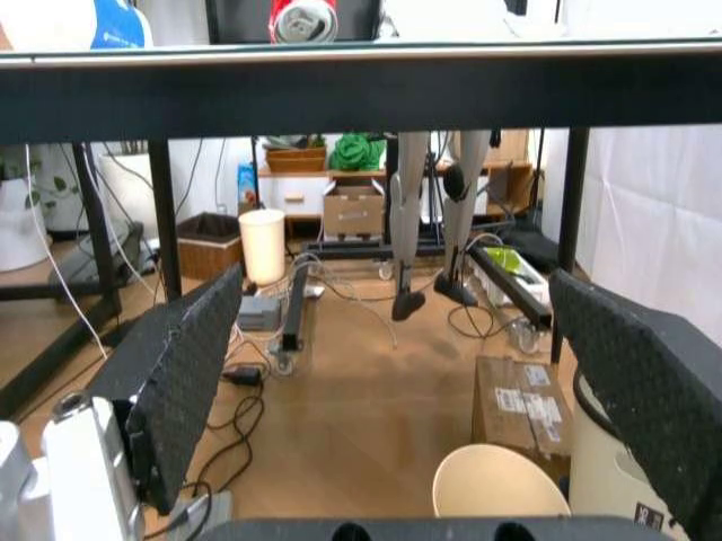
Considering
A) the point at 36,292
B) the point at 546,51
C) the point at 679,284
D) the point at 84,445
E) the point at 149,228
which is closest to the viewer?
the point at 84,445

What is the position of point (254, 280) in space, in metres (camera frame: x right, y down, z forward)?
(-0.573, 0.024, 2.014)

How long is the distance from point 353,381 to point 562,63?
1.18 meters

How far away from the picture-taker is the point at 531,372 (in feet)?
3.27

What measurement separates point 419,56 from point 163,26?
2.76 meters

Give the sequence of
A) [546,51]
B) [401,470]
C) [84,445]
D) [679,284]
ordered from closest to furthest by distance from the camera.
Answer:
[84,445]
[546,51]
[401,470]
[679,284]

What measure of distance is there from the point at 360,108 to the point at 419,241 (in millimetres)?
1922

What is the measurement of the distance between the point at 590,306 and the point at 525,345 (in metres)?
1.48

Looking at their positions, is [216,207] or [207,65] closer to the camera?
[207,65]

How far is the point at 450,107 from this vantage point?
278 mm

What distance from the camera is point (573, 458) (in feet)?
1.95

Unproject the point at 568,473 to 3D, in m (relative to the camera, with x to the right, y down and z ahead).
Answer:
(0.446, 0.319, 0.773)

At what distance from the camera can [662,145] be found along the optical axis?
141.4 cm

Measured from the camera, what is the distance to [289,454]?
1086 mm

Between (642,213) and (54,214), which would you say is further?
(54,214)

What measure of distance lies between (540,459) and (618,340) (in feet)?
2.68

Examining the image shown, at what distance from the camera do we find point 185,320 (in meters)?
0.09

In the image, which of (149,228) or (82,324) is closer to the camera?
(82,324)

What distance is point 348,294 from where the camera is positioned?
1934 mm

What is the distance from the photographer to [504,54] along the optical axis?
0.26 m

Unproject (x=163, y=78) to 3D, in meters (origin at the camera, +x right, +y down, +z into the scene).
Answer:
(-0.140, -0.105, 0.259)

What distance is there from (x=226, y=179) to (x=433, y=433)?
83.69 inches

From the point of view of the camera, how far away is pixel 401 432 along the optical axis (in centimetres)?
115.1
